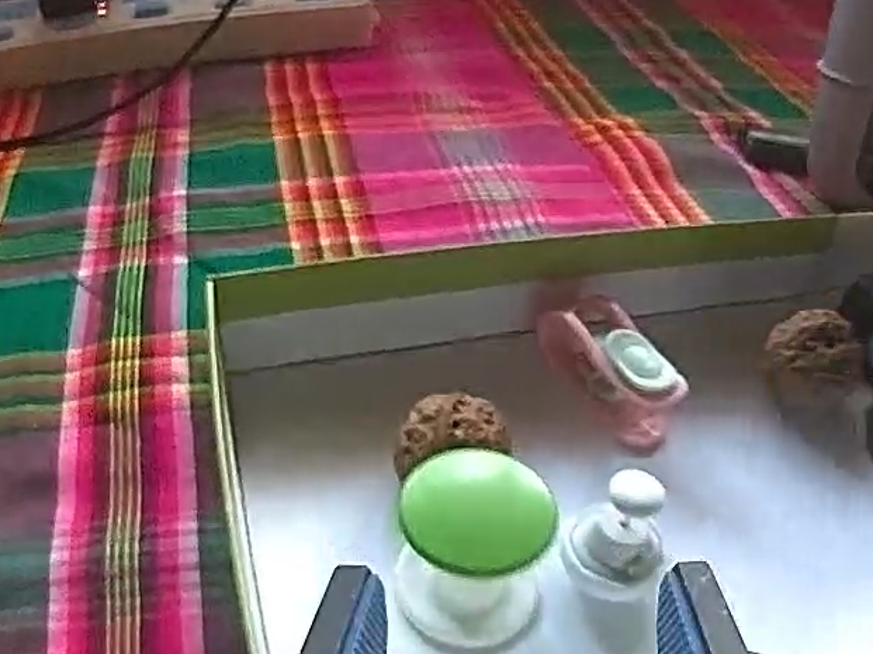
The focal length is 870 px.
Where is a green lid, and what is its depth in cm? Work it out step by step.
Pixel: (477, 512)
Edges: (398, 513), (557, 513)
Span in pixels = 557 - 398 = 159 px
Actual span ≈ 3.3 cm
Distance from the camera = focal length * actual span / span in pixels = 870 * 3.3 / 159 = 18.1 cm
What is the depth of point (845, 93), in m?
0.311
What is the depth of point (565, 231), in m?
0.309
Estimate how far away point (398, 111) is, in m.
0.366
